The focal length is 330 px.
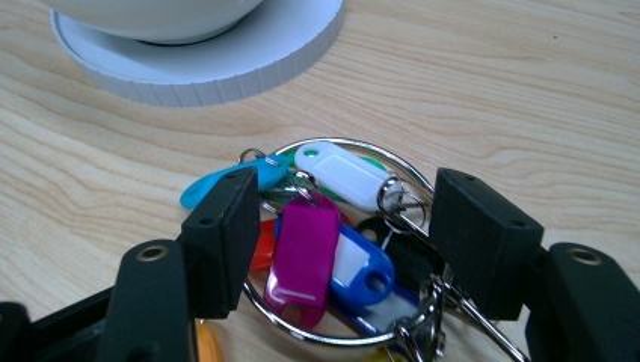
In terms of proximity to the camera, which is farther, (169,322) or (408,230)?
(408,230)

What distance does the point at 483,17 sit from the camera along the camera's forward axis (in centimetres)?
19.8

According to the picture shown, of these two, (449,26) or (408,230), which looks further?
(449,26)

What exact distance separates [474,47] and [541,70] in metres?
0.037

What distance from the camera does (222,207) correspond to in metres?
0.075

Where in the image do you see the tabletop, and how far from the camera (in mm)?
(527,91), 169 mm

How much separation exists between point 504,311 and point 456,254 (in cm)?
1.7

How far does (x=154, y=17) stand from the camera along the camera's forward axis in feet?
0.419

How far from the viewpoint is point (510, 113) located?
0.162 meters

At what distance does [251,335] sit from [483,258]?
0.270ft

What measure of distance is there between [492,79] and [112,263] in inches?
7.81

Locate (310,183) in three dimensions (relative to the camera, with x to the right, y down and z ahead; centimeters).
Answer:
(-0.3, 0.1, 12.5)

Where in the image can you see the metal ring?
[355, 148]

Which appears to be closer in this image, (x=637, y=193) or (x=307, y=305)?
(x=307, y=305)

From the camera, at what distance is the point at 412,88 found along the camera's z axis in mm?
170

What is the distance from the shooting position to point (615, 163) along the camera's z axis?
14.8 cm

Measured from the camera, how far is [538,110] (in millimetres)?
163

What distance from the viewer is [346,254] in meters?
0.114

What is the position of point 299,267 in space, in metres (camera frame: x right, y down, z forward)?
(-0.007, 0.029, 0.109)
